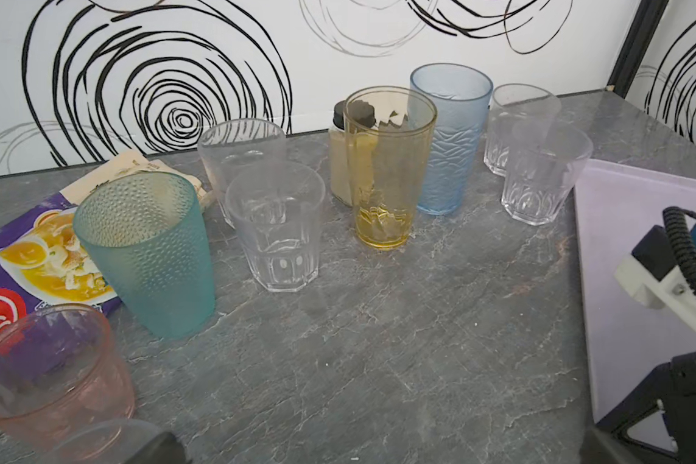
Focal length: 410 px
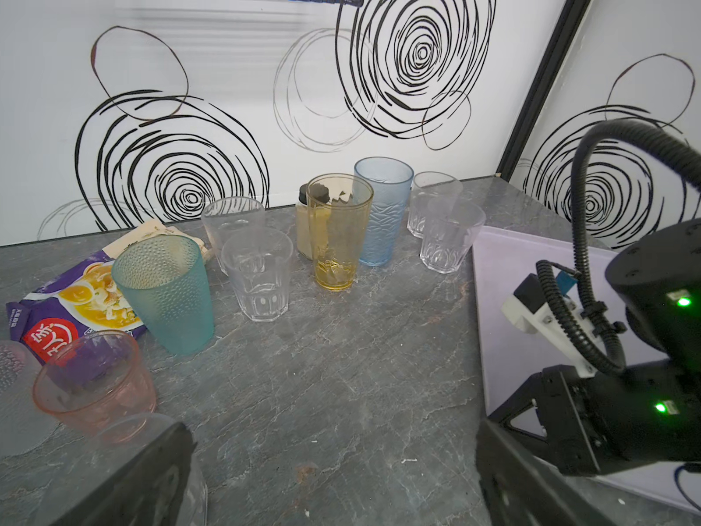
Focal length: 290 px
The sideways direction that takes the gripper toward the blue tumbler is left.
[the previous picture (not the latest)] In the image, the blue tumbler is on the left.
